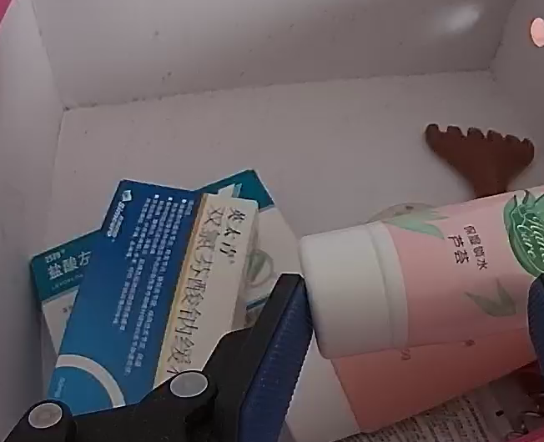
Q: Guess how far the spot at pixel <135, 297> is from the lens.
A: ~17.9 centimeters.
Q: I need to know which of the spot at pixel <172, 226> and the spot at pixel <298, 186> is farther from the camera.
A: The spot at pixel <298, 186>.
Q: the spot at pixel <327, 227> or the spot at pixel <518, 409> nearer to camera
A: The spot at pixel <518, 409>.
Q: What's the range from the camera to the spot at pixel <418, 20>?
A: ~28.0 centimeters.
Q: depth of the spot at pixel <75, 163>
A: ~27.2 centimeters.
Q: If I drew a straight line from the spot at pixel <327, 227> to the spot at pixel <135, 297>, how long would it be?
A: ~10.6 centimeters.
